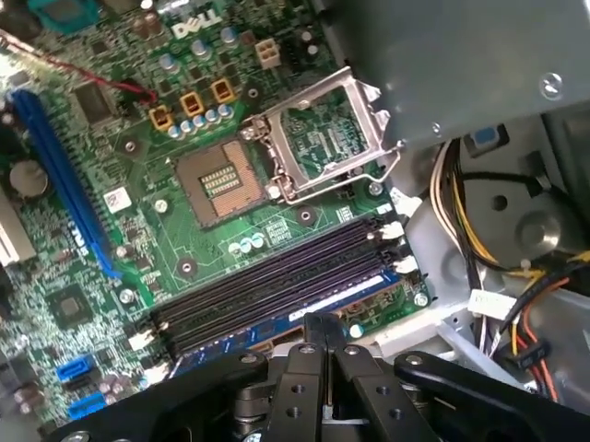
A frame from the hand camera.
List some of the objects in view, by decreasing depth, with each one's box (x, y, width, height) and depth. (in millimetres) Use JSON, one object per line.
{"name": "green computer motherboard", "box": [0, 0, 425, 426], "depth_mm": 207}
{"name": "red wire", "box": [8, 41, 150, 62], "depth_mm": 200}
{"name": "red wire", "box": [522, 278, 48, 123], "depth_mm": 199}

